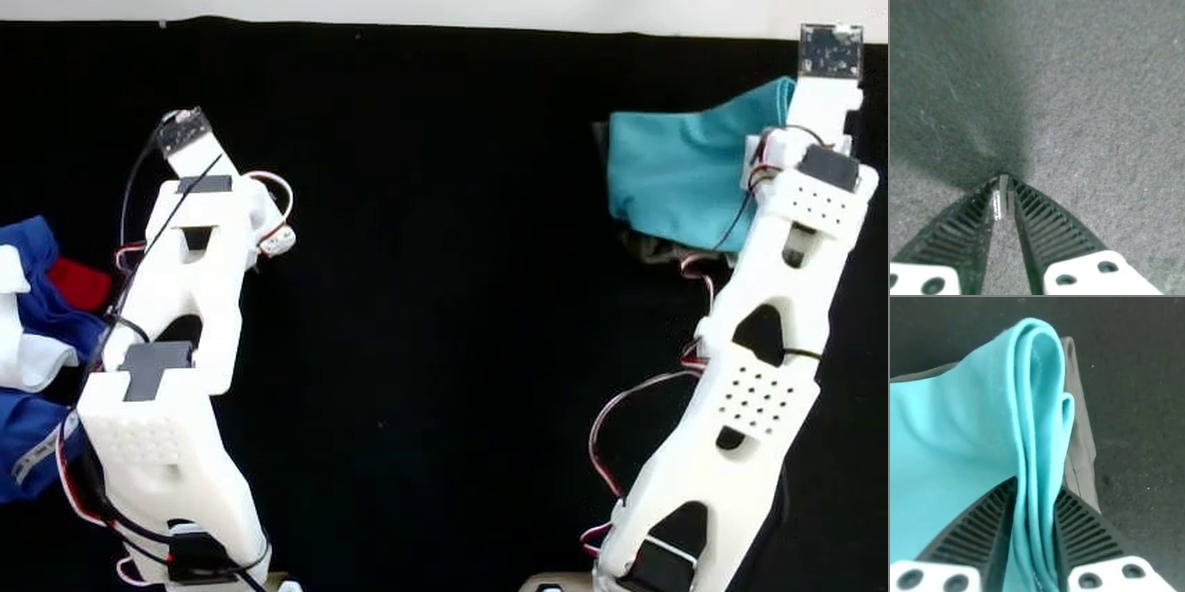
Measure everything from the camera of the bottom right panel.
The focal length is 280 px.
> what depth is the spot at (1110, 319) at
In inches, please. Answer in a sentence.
By my estimate, the spot at (1110, 319) is 10 in from the camera.
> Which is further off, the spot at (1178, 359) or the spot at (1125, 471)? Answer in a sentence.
Between the spot at (1178, 359) and the spot at (1125, 471), the object deeper in the scene is the spot at (1178, 359).
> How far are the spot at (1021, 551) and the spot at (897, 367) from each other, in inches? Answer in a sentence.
From the spot at (1021, 551) to the spot at (897, 367) it is 7 in.
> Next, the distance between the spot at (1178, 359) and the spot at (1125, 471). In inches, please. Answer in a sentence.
The Euclidean distance from the spot at (1178, 359) to the spot at (1125, 471) measures 5 in.
